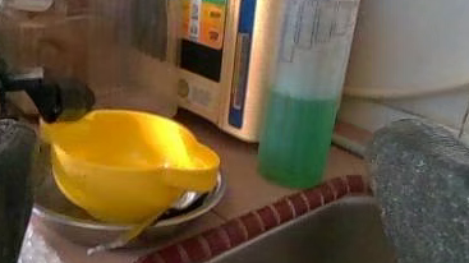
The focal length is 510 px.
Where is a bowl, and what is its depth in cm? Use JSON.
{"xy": [118, 152], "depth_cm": 41.5}
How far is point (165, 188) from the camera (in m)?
0.344
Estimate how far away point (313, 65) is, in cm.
40.5
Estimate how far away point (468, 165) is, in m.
0.073
